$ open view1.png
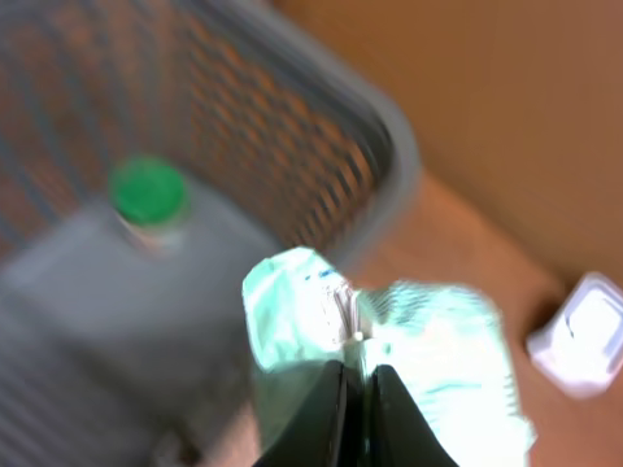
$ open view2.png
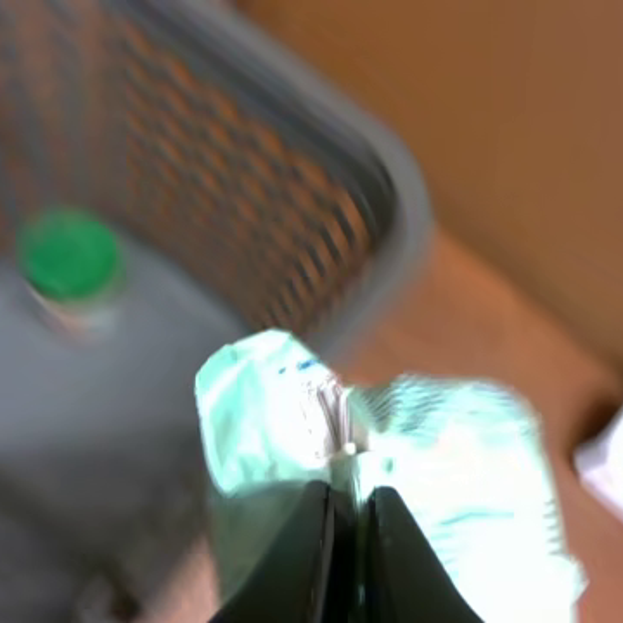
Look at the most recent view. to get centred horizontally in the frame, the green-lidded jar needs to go right.
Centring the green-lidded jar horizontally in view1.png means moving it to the right.
